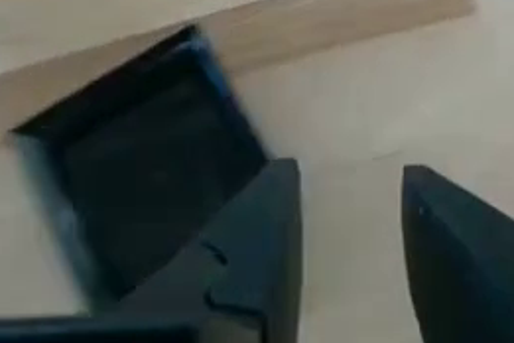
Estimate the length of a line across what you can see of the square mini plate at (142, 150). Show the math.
True size ≈ 6.1 cm
Edge pixels: (51, 223), (241, 110)
Apparent size = √((241 - 51)² + (223 - 110)²) = 221 px
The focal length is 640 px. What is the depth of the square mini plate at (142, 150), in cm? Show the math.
Distance = focal length · true size / apparent size = 640 · 6.1 / 221 = 17.7 cm
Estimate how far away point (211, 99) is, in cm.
18.6
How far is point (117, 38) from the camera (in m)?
0.20
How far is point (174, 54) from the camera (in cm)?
18.7
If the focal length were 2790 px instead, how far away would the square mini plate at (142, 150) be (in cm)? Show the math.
Distance = focal length · true size / apparent size = 2790 · 6.1 / 221 = 77.0 cm
